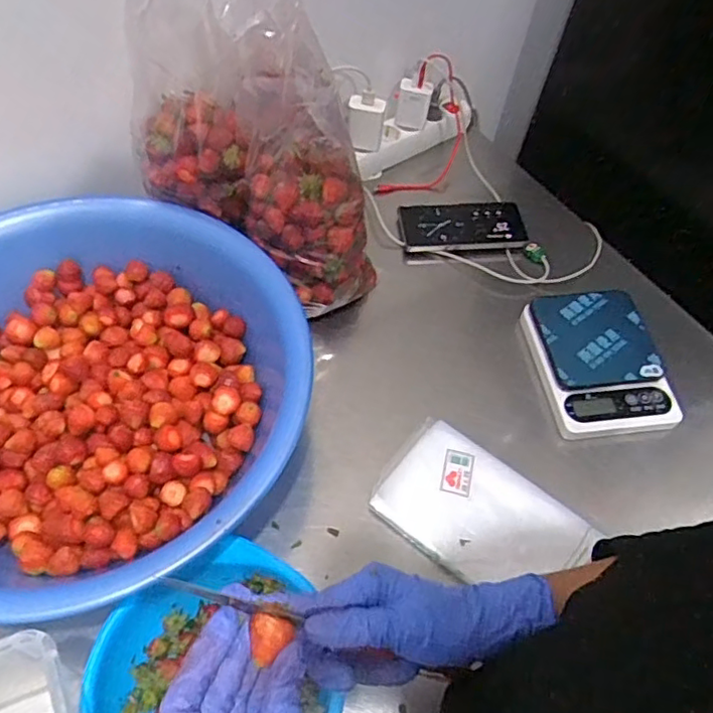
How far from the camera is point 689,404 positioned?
27.15 inches

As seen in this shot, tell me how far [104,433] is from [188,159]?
0.911 feet

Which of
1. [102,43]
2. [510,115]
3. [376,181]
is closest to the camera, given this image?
[102,43]

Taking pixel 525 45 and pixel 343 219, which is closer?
pixel 343 219

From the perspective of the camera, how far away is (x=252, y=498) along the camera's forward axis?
1.589 feet

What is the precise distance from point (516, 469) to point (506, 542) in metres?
0.084

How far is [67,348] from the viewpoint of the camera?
2.065 feet

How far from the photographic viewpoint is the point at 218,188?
25.06 inches

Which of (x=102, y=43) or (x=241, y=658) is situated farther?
(x=102, y=43)

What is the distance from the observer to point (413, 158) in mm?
901

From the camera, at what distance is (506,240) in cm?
82.9

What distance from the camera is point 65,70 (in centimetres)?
64.7

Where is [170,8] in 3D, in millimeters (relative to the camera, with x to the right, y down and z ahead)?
(-182, -342, 603)

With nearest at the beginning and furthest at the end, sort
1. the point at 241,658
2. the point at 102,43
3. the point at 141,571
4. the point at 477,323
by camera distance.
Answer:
the point at 241,658, the point at 141,571, the point at 102,43, the point at 477,323

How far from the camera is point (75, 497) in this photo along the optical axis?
1.734 feet

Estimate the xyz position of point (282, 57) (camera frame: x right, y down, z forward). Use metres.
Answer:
(-0.077, -0.311, 0.640)

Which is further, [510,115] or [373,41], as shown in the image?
[510,115]

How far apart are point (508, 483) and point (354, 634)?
1.113 ft

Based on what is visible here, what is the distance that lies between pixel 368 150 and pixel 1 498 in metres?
0.617

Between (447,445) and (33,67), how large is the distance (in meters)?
0.588

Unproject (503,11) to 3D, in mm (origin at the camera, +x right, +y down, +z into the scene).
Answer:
(187, -441, 786)

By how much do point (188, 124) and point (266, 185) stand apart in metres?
0.093

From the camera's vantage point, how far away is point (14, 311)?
25.90 inches
